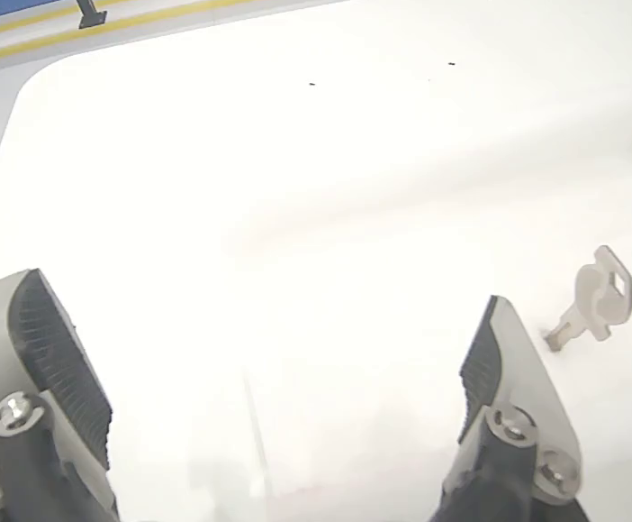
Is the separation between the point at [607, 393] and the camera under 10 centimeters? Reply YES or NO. NO.
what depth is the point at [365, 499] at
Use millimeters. Depth: 151 millimeters.
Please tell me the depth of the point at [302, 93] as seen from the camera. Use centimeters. The point at [302, 93] sits about 31.3 centimeters away.
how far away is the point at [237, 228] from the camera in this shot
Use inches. The depth is 9.0 inches.
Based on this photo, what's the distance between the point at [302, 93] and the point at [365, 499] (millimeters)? Somewhere around 263 millimeters.
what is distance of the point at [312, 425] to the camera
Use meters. I'd estimate 0.165 meters.
